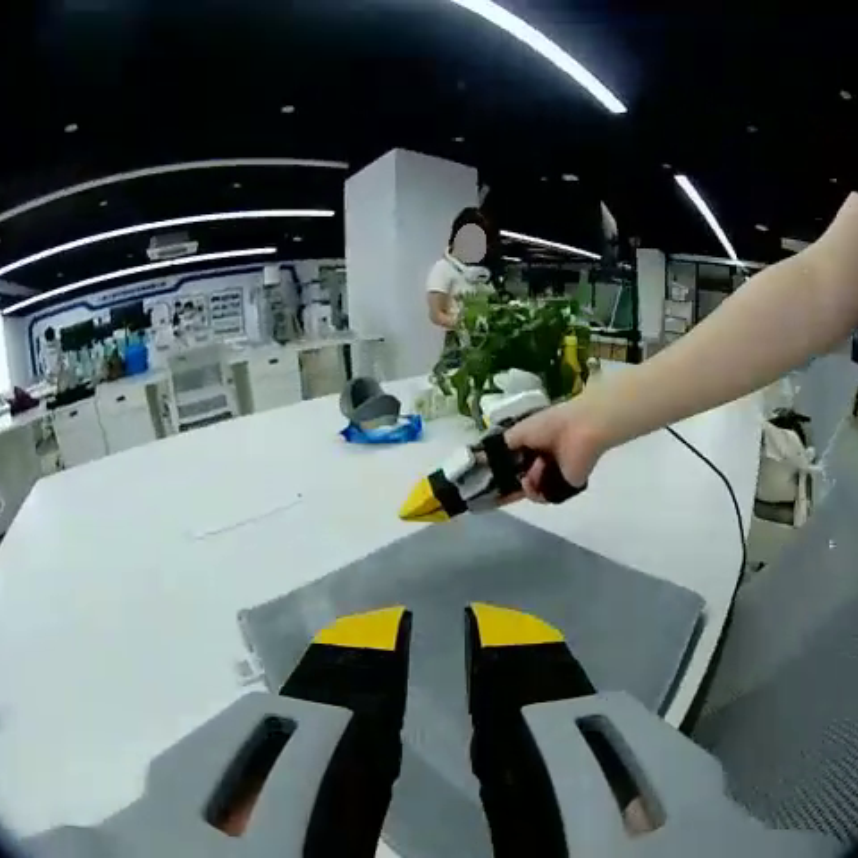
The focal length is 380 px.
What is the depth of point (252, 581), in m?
0.380
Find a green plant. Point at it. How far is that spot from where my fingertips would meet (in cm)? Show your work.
Where the fingertips would meet: at (444, 581), depth ~ 12.4 cm
Green plant: at (503, 335), depth ~ 79.0 cm
Forward = object depth - fingertip depth = 79.0 - 12.4 = 66.6 cm
Right of the fingertips ~ 11.3 cm
Down from the fingertips ~ -26.5 cm
Straight-line distance = sqrt(forward**2 + right**2 + down**2) = sqrt(66.6**2 + 11.3**2 + (-26.5)**2) = 72.6 cm
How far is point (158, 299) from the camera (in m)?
4.570
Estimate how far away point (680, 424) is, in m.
0.854
